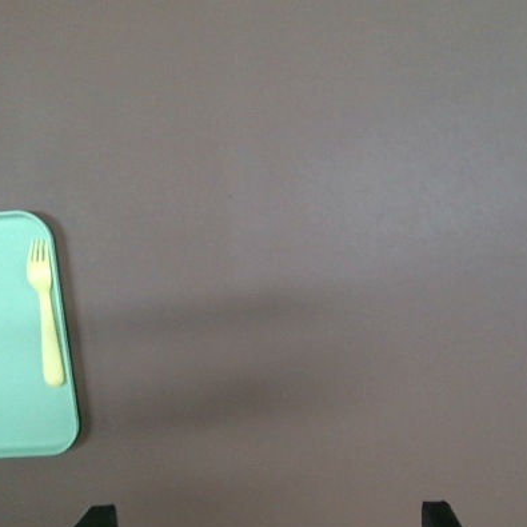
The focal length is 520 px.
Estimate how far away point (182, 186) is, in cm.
52.9
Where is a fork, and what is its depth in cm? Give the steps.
Location: (39, 267)
Edges: (35, 240), (52, 385)
Size in pixels = √((52 − 35)² + (385 − 240)²) = 146 px
Real size ≈ 15.6 cm
Distance from the camera = focal length × real size ÷ size in pixels = 520 × 15.6 ÷ 146 = 55.6 cm
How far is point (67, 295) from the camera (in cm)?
55.3
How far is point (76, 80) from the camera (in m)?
0.519
